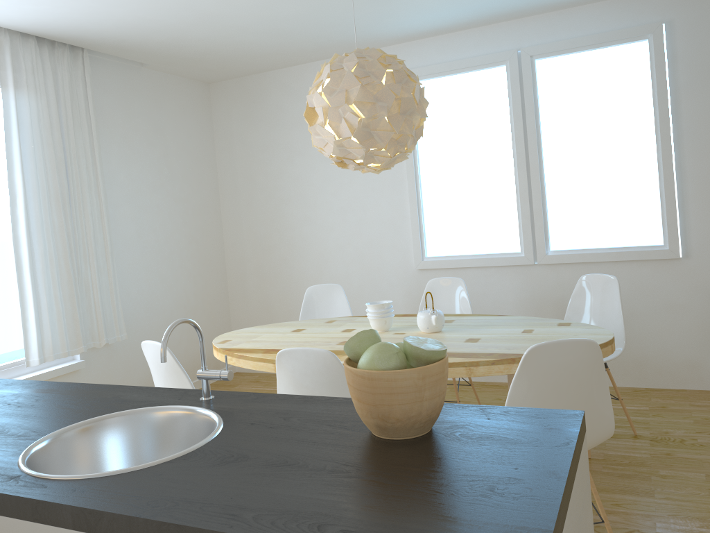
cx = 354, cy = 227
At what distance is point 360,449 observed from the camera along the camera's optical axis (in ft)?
3.67

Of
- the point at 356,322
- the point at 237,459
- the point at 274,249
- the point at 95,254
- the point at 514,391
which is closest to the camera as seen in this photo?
the point at 237,459

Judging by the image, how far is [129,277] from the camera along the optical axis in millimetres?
4664

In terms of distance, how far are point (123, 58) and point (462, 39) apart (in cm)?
262

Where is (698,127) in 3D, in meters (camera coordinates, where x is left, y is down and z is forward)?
(-2.27, -0.66, 4.06)

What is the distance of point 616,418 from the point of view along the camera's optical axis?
3.74 metres

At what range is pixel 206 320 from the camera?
5.44 metres

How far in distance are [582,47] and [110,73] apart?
136 inches

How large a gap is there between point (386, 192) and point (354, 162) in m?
1.97

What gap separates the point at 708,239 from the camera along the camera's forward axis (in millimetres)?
4066

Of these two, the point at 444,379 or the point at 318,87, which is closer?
the point at 444,379

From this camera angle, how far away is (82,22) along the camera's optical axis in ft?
12.4

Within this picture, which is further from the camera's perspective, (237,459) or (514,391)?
(514,391)

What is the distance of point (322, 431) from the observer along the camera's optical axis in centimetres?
123

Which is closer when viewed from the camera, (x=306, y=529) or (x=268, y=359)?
(x=306, y=529)

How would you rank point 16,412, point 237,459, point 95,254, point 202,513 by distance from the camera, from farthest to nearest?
point 95,254
point 16,412
point 237,459
point 202,513

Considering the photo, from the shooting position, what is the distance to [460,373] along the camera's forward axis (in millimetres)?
2568

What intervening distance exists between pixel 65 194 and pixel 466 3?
295cm

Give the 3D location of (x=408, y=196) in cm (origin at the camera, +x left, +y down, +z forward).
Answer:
(-43, -25, 494)

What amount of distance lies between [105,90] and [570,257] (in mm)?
3627

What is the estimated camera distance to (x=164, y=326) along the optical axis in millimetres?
4968

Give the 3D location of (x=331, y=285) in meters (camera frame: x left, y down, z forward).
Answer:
(0.17, 0.41, 4.39)

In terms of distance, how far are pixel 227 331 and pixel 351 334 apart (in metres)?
2.64
